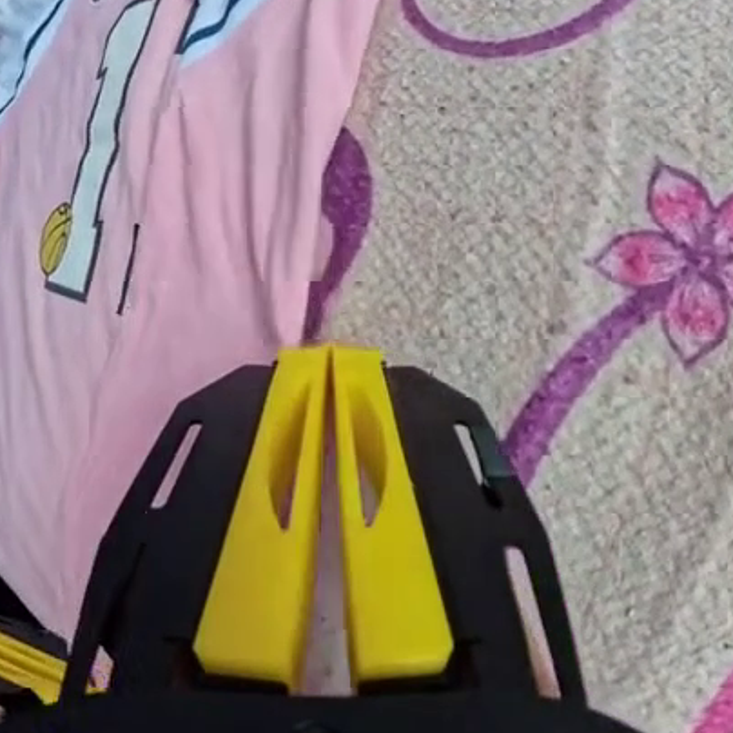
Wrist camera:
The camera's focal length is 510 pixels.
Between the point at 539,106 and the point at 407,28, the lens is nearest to the point at 539,106.
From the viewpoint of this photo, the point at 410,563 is 2.8 inches away.
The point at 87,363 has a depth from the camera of 10.7 inches.
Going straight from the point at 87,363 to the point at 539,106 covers 10.5 inches.
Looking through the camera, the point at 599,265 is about 5.8 inches away.
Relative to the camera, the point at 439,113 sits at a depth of 6.9 inches.
